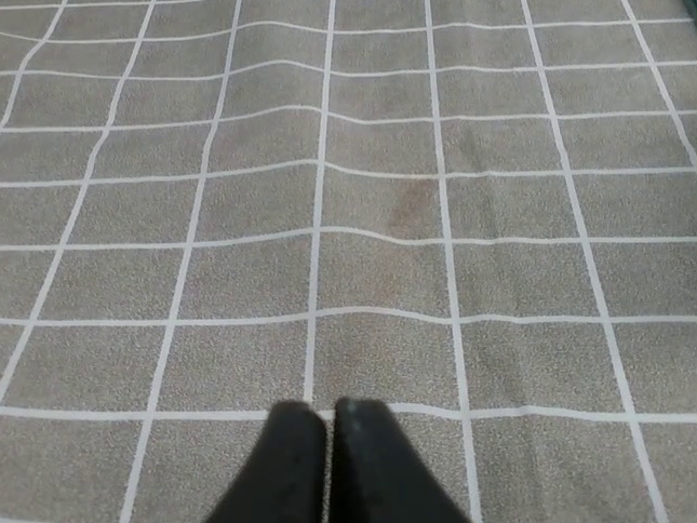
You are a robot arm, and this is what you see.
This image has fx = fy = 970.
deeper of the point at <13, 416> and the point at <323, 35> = point at <323, 35>
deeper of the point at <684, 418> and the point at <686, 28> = point at <686, 28>
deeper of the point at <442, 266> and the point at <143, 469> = point at <442, 266>
